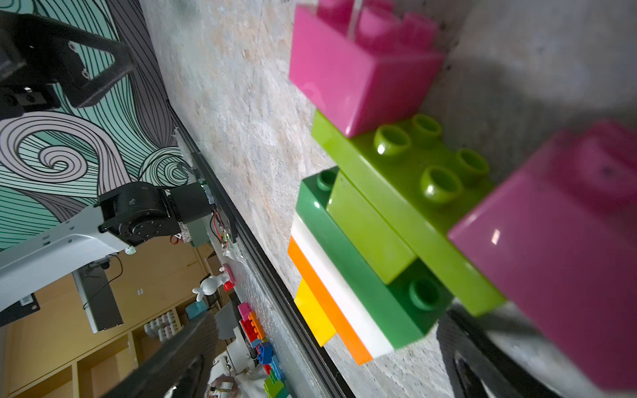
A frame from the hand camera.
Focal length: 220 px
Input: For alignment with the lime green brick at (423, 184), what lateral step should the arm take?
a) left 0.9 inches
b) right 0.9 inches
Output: b
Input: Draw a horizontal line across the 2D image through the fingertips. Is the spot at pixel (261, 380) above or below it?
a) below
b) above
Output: a
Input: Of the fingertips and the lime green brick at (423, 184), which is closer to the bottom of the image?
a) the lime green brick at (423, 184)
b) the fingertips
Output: b
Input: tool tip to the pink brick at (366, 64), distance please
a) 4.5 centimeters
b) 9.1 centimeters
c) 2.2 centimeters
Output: b
